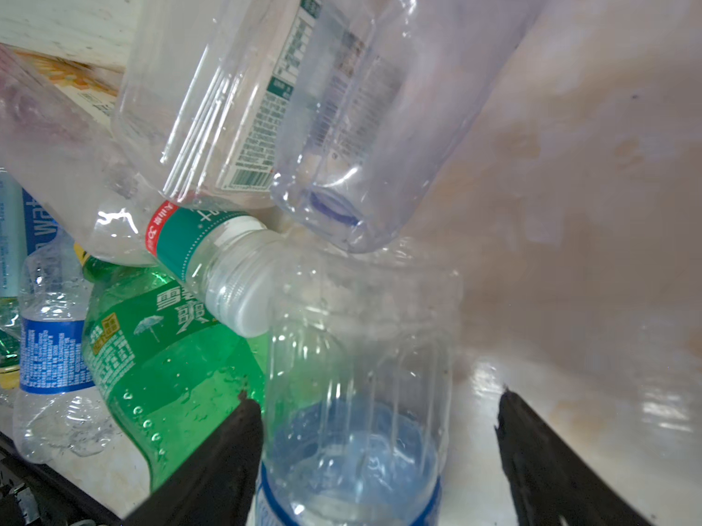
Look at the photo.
### how far is the green bottle at (171, 364) away from the gripper tips
Give it in metres.
About 0.103 m.

### Could you work out how far sideways the hand needs to shift to line up with the blue label at (53, 368), in metres?
Roughly 0.203 m to the left.

### Still short of the blue label at (53, 368) after the jaws advance 0.03 m straight ahead?
Yes

